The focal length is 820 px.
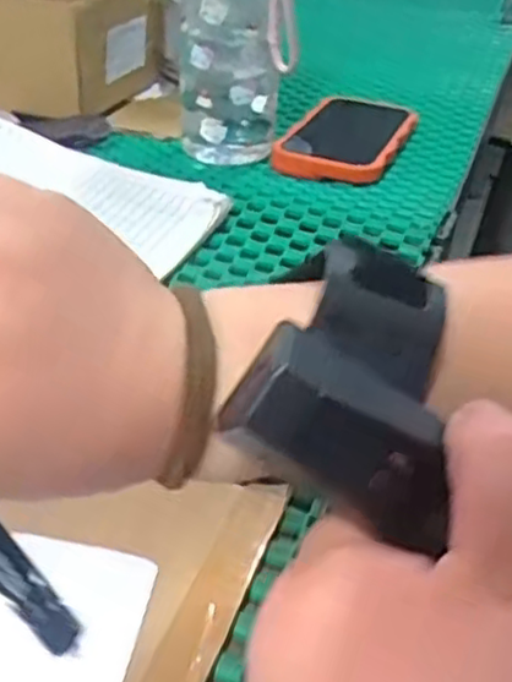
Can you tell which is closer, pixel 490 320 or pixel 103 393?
pixel 103 393

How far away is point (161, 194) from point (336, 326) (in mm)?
327

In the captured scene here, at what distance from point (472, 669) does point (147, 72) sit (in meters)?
0.641

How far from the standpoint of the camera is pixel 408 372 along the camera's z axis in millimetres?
220

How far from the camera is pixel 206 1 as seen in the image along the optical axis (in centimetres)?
53.4

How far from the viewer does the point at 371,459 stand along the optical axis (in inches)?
7.30

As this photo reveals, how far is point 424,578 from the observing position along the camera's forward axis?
0.558 feet

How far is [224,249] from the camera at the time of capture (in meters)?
0.504

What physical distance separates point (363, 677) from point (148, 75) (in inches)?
24.84

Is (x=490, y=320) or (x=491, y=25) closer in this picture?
(x=490, y=320)

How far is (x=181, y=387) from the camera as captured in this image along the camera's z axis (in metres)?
0.220

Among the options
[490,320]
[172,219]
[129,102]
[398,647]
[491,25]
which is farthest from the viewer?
[491,25]

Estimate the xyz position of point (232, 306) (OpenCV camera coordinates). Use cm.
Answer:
(-0.7, -1.0, 24.2)

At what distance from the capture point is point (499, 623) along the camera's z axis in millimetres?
159

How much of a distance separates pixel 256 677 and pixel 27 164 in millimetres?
448

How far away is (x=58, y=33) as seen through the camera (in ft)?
1.959

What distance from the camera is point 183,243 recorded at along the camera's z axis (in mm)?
500

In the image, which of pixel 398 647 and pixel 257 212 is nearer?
pixel 398 647

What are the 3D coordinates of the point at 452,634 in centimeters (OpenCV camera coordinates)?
(3.7, 5.6, 16.1)

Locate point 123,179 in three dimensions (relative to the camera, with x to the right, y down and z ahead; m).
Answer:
(-0.089, -0.108, 0.539)

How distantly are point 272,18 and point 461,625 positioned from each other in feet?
1.502

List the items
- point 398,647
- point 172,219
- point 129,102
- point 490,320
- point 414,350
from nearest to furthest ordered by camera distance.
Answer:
point 398,647 < point 414,350 < point 490,320 < point 172,219 < point 129,102
